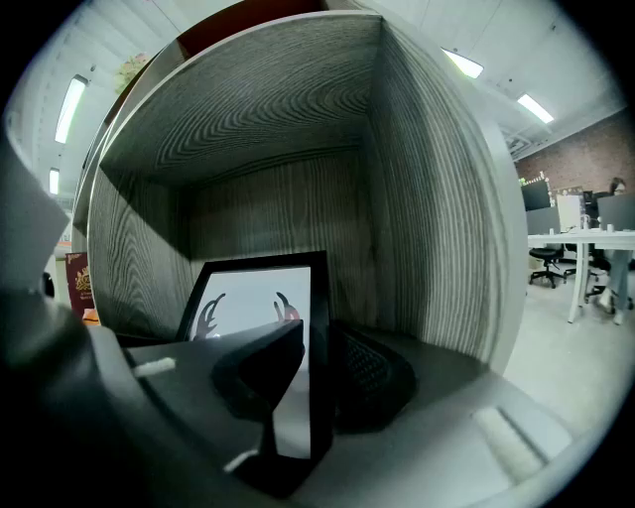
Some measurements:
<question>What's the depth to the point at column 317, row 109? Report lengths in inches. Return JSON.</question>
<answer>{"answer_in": 3.5}</answer>
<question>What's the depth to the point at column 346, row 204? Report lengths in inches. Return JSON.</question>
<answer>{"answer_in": 6.0}</answer>
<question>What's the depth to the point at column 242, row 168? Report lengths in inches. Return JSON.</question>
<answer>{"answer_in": 6.0}</answer>
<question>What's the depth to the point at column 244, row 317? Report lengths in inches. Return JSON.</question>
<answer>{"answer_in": 4.8}</answer>
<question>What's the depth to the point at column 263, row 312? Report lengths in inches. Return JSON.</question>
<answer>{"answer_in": 4.8}</answer>
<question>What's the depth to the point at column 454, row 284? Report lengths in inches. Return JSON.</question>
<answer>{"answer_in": 1.6}</answer>
